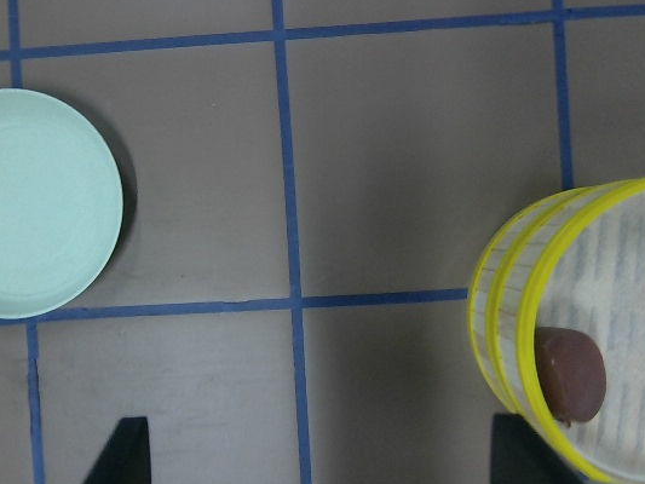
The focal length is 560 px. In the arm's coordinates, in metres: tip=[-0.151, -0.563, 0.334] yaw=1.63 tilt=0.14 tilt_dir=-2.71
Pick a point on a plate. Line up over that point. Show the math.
Plate: pixel (10, 188)
Going straight down, the gripper lands at: (306, 299)
Error right in the picture ≈ -0.267 m
Error up in the picture ≈ 0.102 m
Picture right, in the arm's axes = (cos(yaw), sin(yaw)) = (cos(1.63), sin(1.63)) = (-0.059, 0.998)
Picture up, in the arm's axes = (-sin(yaw), cos(yaw)) = (-0.998, -0.059)
Move = error right × picture right + error up × picture up = -0.267 × (-0.059, 0.998) + 0.102 × (-0.998, -0.059) = (-0.086, -0.272) m
New position = tip + move = (-0.151, -0.563) + (-0.086, -0.272) = (-0.237, -0.835) m
Length of the move = √((-0.086)² + (-0.272)²) = 0.285 m
Already lined up (within 0.02 m)? 0.285 ≥ 0.02, so no
